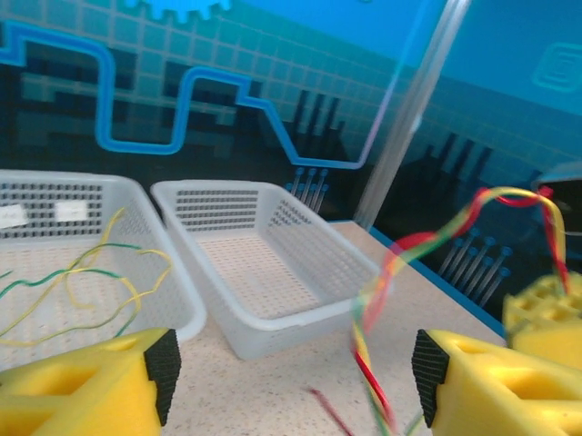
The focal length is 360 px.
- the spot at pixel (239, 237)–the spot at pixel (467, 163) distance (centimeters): 52
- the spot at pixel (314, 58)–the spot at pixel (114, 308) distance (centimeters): 54
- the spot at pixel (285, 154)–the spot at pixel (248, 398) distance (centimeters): 48
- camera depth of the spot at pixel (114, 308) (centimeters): 45
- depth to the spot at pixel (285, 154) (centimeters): 75
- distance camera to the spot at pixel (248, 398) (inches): 16
